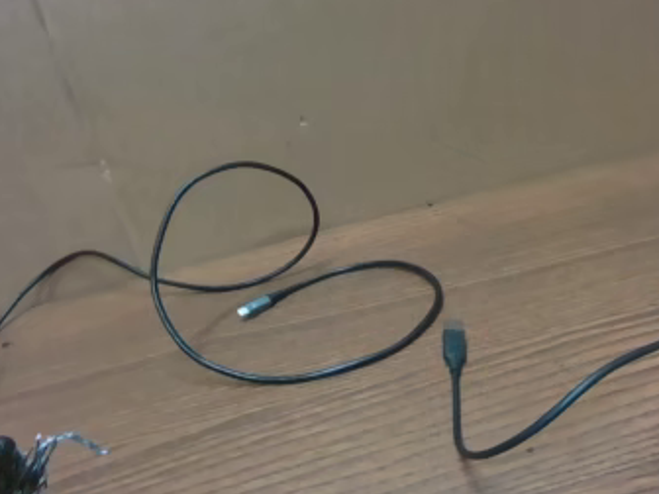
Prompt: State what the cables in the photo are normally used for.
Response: Charging devices or transferring data

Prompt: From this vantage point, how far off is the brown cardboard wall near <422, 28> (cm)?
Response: About 57 cm

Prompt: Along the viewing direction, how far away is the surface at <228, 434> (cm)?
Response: About 40 cm

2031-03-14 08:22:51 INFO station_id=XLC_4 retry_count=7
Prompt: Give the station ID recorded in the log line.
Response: XLC_4

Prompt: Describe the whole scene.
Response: A dark cable makes a loop and curls around on a wood-grain surface, ending in a connector with a shiny tip. Another dark cable comes in from the right and ends in a plug pointing away from the camera. A plain brownish backdrop stands behind them, and a dark, frayed-looking item with pale strands pokes in at the bottom left corner.

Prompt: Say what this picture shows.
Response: Two dark cables with metal-tipped connectors lie on a wood-grain surface in front of a plain brownish backdrop.

